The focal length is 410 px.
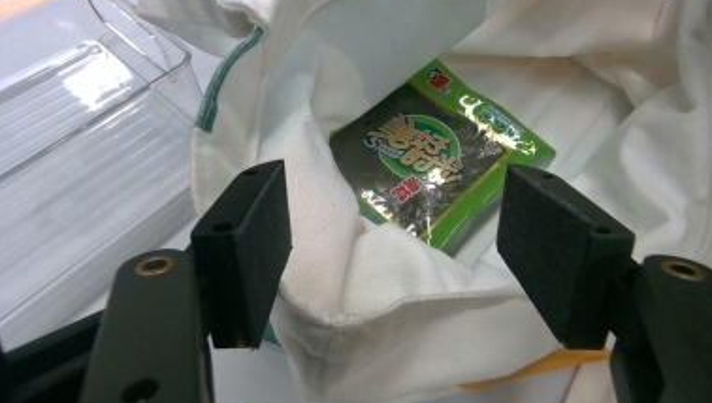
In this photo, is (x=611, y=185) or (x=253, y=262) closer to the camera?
(x=253, y=262)

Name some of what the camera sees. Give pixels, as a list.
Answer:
- clear plastic tray (61, 155)

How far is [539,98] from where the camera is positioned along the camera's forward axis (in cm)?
29.5

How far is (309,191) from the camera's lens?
154 mm

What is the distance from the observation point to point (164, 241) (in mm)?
232

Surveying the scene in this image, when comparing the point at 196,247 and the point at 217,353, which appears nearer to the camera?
the point at 196,247

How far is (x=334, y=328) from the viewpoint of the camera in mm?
122

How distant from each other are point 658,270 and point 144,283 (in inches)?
3.45

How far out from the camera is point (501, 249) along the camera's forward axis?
0.11 m

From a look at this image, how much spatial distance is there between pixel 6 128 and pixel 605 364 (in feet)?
1.24

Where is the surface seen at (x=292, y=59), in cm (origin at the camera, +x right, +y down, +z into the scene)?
(-2.6, -6.0, 17.2)

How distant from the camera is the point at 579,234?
7.6 centimetres

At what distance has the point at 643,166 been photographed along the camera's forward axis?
0.697 feet

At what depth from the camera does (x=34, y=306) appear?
0.21m

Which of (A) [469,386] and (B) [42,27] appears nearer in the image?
(A) [469,386]

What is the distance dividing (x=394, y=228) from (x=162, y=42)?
0.15m

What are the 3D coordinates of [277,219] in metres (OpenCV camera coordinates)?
(-0.019, 0.004, 0.101)

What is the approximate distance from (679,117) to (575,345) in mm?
196
